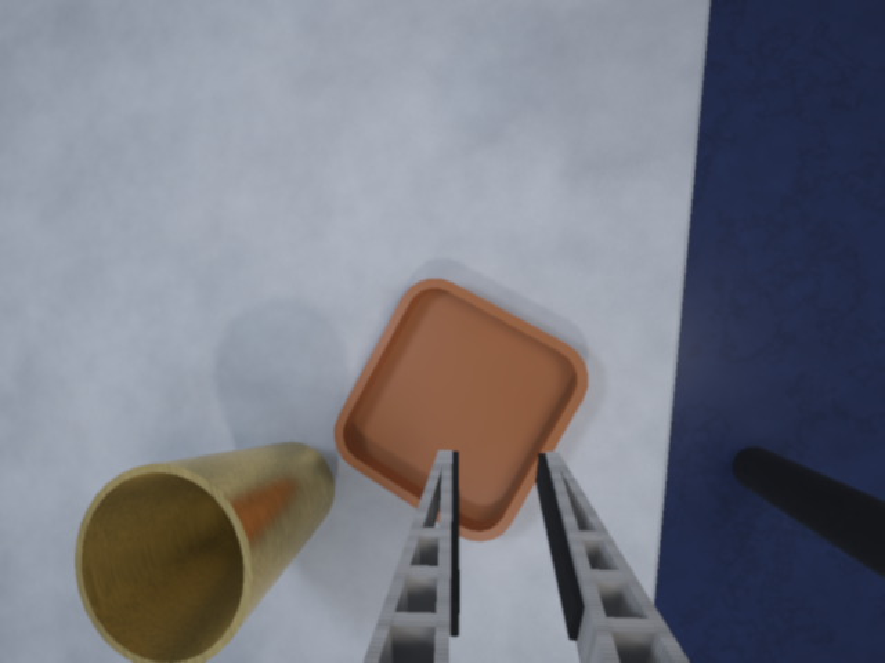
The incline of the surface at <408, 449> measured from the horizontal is 0 deg.
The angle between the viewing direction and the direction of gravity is 11 deg.
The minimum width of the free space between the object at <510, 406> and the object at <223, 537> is 1.5 cm.
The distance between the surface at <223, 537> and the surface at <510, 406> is 15.7 cm.
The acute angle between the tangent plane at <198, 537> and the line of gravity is 7 deg.
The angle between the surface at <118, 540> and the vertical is 7 deg.
